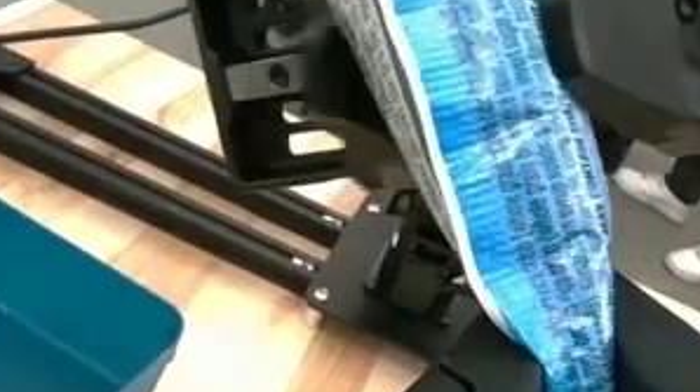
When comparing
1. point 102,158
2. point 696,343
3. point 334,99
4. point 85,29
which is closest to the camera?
point 696,343

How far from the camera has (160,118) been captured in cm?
63.0

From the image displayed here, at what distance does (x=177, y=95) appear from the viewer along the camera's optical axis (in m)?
0.663

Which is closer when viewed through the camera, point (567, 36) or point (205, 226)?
point (567, 36)

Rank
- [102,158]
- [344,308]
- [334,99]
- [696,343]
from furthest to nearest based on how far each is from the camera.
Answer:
1. [102,158]
2. [344,308]
3. [334,99]
4. [696,343]

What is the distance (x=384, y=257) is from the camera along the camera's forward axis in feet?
1.743

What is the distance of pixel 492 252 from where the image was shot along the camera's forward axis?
0.082 meters

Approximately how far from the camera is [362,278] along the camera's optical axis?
1.728 ft

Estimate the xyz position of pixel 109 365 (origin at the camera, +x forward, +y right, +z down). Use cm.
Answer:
(44.5, -12.6, 9.1)

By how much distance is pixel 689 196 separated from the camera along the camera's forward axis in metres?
2.248

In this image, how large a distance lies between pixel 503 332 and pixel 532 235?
0.011 meters

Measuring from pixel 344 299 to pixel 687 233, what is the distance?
2.022 m

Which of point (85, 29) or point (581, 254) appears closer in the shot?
point (581, 254)

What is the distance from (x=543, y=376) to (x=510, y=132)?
0.083 feet

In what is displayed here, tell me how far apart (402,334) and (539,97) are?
43.8cm

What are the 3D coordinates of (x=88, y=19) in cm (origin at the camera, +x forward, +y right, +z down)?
(70.7, -22.1, -15.3)

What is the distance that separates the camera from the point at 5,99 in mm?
590

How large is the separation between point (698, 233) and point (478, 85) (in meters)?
2.430

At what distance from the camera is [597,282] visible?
0.263 feet

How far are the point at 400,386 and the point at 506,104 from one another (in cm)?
43.7

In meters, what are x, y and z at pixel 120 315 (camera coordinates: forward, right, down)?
(0.424, -0.115, 0.062)

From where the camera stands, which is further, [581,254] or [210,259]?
[210,259]

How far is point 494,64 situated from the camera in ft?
0.260
